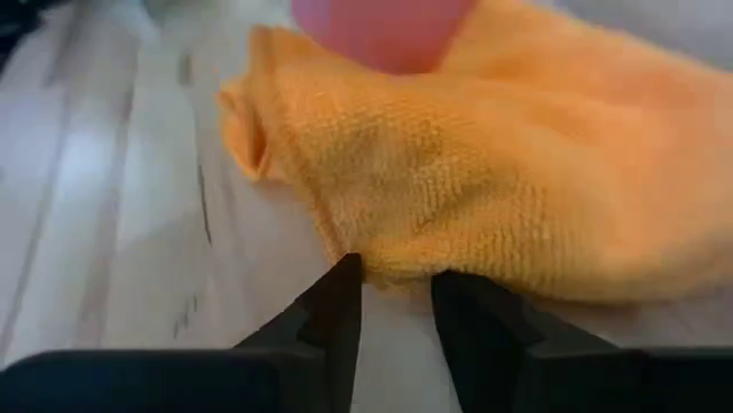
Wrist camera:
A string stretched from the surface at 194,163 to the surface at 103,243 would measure 57 mm.
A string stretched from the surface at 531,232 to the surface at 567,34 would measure 103 mm.
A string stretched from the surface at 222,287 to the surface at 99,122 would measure 182 mm.
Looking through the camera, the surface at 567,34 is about 149 mm away.
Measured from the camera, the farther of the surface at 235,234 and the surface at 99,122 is the surface at 99,122.
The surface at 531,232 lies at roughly 93 mm from the camera.
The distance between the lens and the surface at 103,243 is 178 mm.
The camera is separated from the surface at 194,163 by 196 mm.
